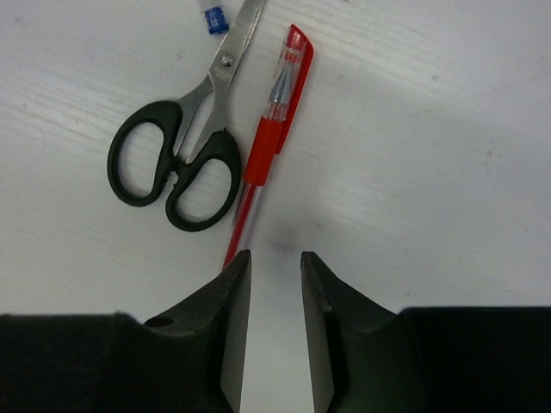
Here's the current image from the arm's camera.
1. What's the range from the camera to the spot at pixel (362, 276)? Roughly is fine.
0.18 m
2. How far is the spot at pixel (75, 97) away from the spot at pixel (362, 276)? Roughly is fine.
0.16 m
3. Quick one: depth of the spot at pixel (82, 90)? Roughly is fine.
0.14 m
